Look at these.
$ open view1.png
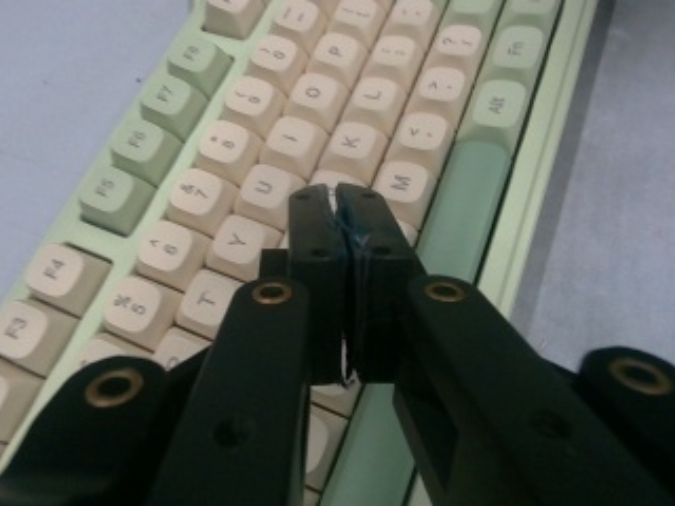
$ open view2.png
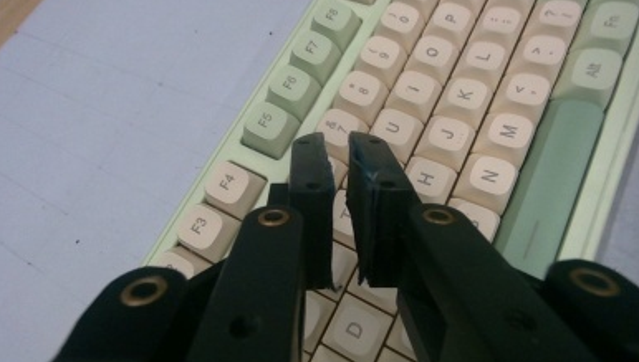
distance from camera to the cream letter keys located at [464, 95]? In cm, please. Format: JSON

{"estimate_cm": 13.6}

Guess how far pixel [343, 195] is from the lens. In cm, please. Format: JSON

{"estimate_cm": 12.5}

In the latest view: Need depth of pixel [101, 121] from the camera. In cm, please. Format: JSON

{"estimate_cm": 21.5}

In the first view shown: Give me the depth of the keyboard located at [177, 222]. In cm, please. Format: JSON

{"estimate_cm": 13.6}

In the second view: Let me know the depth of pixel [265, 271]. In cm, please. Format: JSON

{"estimate_cm": 6.2}

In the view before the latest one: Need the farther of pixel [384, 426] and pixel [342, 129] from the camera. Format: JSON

{"estimate": "pixel [342, 129]"}

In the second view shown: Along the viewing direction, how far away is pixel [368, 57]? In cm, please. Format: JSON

{"estimate_cm": 14.6}

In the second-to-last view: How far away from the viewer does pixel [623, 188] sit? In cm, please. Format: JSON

{"estimate_cm": 15.8}

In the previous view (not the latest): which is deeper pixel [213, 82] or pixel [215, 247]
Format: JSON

{"estimate": "pixel [213, 82]"}

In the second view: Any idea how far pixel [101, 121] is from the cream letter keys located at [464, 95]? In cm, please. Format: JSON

{"estimate_cm": 20.1}

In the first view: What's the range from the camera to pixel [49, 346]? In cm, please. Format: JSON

{"estimate_cm": 12.3}

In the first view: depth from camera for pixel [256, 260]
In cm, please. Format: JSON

{"estimate_cm": 12.9}

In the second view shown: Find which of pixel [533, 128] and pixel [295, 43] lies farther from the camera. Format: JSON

{"estimate": "pixel [295, 43]"}

